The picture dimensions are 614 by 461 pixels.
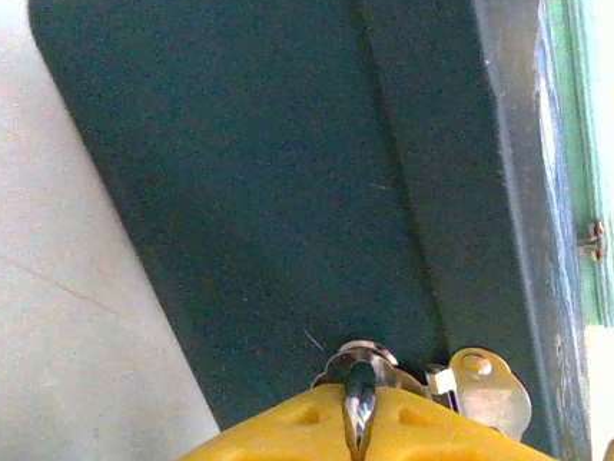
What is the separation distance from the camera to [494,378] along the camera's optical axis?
9.7cm

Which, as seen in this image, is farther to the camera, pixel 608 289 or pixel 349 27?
pixel 608 289

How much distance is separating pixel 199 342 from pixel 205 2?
2.62 inches

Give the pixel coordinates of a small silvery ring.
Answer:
(358,362)

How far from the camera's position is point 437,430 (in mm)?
75

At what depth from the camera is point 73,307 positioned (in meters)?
0.10

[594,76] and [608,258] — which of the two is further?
[608,258]

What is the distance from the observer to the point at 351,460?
69mm

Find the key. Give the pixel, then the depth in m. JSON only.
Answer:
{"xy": [358, 400], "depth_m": 0.084}

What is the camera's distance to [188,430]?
122 mm

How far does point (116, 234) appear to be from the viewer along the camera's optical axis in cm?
10.9

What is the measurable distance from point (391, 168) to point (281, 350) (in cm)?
4.5

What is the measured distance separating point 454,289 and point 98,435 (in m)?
0.07

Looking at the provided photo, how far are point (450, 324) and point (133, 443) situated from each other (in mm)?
63

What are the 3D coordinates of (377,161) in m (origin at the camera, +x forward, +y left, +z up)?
(0.085, -0.011, 0.011)

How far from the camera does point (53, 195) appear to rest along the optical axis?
0.320 ft

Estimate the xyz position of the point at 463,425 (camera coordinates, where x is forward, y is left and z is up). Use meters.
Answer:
(0.076, -0.021, -0.026)

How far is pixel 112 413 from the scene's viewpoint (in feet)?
0.34

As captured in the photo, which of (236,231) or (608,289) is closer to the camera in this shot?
(236,231)
